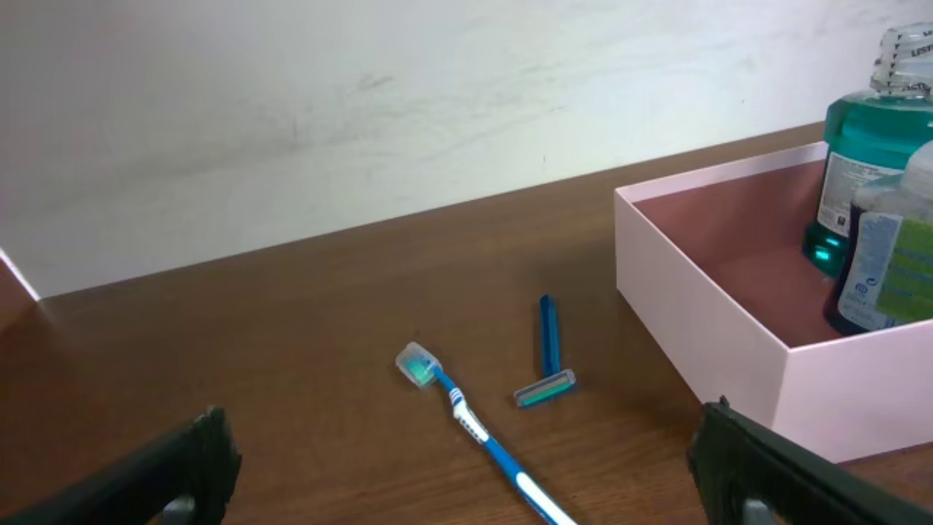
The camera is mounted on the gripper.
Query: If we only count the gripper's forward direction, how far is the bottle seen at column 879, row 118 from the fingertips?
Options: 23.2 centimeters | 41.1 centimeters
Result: 23.2 centimeters
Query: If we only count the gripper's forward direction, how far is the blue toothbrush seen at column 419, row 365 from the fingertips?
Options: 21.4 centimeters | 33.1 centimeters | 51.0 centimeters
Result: 21.4 centimeters
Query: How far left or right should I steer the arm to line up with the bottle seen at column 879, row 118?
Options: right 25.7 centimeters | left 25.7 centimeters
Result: right 25.7 centimeters
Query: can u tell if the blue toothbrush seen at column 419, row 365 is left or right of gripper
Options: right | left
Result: left
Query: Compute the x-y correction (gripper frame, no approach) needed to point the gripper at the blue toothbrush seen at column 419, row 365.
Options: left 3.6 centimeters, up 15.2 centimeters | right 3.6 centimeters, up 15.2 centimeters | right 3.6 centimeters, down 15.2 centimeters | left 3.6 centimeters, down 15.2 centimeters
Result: left 3.6 centimeters, down 15.2 centimeters
